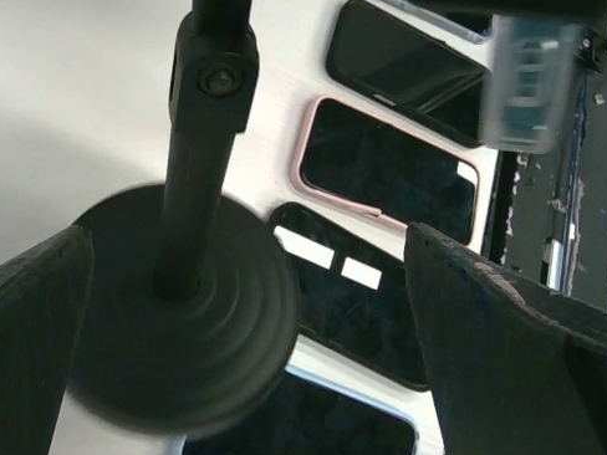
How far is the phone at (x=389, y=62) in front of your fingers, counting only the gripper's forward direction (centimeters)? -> 24.8
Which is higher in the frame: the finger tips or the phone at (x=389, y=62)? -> The phone at (x=389, y=62).
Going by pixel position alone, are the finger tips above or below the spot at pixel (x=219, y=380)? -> Above.
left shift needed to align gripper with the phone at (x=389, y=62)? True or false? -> False.
